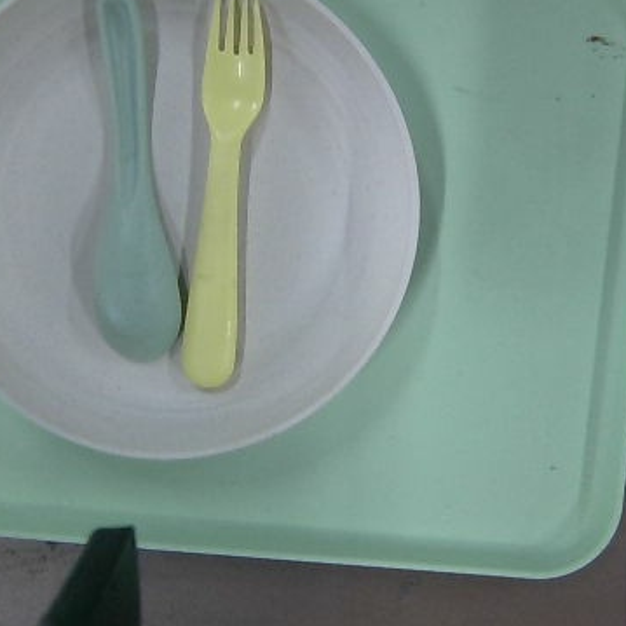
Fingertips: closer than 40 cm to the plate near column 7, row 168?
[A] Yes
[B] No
A
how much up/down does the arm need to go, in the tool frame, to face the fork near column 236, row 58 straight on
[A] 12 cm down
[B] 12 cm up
B
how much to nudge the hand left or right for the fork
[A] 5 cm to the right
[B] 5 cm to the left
B
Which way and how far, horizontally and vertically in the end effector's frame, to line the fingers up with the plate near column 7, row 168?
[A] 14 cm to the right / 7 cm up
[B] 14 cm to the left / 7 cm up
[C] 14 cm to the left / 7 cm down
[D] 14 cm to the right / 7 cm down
B
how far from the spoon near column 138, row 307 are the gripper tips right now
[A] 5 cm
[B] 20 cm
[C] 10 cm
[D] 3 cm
B
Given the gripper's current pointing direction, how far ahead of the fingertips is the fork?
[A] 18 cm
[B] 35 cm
A
